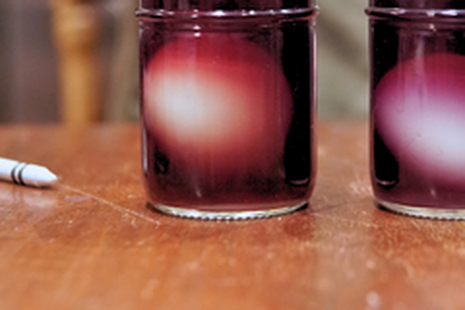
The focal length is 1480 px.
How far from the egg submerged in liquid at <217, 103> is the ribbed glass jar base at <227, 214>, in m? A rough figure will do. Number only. 0.04
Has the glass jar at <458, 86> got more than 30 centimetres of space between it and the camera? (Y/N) Y
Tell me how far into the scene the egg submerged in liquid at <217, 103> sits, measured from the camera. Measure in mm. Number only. 549
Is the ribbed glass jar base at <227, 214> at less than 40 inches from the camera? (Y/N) Y
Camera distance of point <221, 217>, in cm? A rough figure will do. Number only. 55
